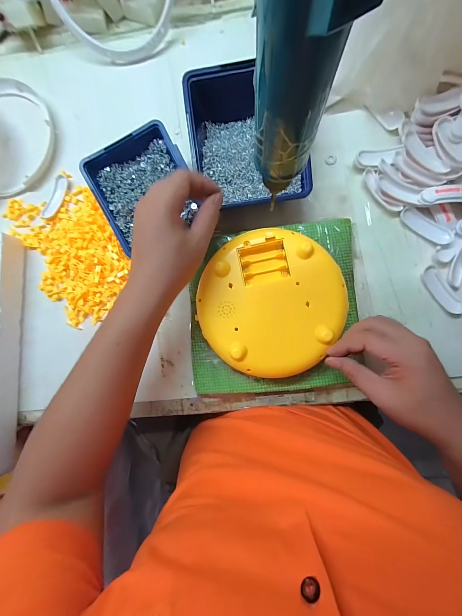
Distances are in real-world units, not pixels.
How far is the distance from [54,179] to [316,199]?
39.6 cm

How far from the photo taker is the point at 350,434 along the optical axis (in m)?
0.296

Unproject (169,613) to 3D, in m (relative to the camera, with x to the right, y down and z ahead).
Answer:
(-0.036, 0.180, 0.152)

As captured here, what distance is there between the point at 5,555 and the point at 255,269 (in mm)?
333

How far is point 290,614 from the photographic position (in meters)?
0.143

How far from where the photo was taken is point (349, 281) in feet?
1.121

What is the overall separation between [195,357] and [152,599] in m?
0.224

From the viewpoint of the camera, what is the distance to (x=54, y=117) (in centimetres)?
39.9

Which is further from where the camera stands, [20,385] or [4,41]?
[4,41]

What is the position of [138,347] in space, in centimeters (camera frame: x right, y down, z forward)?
(-9.5, 4.0, 26.4)

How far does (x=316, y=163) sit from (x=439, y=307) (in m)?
0.258

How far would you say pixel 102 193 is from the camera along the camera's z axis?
0.342 metres

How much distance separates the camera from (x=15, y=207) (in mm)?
400

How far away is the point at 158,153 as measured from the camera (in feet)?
1.126

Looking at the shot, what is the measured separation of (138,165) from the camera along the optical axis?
1.146 feet

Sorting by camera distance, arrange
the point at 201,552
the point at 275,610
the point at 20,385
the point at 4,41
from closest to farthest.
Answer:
the point at 275,610, the point at 201,552, the point at 20,385, the point at 4,41

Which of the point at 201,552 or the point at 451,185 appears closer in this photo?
the point at 201,552

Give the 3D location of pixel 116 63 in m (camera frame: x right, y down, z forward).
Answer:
(-0.180, -0.384, 0.406)

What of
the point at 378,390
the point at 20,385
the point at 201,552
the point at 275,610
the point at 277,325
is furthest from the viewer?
the point at 20,385

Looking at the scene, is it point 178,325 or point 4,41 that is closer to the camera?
point 178,325

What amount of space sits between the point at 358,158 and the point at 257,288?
0.761 feet

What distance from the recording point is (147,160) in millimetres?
347

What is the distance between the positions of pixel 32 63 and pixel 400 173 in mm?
583
